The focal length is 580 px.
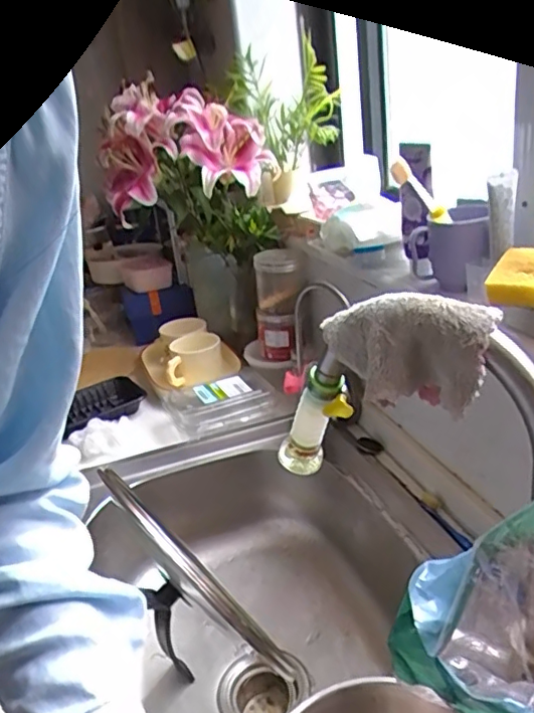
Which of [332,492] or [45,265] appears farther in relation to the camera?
[332,492]

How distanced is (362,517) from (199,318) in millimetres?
610

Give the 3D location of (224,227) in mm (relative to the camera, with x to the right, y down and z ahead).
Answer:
(-77, -234, 1047)

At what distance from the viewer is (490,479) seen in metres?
0.614

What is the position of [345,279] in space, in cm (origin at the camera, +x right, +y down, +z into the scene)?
(11.9, -11.7, 87.2)

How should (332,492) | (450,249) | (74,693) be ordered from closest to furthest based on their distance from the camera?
(74,693)
(450,249)
(332,492)

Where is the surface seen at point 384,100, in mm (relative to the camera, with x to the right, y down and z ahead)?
(186, -405, 909)

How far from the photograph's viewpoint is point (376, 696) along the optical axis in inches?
15.85

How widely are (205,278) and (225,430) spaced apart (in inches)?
16.01

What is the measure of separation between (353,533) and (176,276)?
80.0cm

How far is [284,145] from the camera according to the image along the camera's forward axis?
1.111 meters

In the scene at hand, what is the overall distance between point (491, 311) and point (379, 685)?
26.9cm

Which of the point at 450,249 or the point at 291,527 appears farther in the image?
the point at 291,527

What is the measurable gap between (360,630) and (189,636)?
0.231 meters

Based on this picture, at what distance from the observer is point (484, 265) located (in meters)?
0.601

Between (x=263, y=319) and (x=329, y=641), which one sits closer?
(x=329, y=641)

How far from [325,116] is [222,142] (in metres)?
0.190

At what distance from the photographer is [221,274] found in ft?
3.786

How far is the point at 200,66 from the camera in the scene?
1314mm

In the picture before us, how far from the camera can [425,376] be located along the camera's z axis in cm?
40.4

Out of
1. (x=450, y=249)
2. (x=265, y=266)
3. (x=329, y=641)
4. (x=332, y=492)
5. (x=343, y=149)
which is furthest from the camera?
(x=343, y=149)

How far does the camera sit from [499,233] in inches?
23.79

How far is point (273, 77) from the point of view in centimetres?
110.8
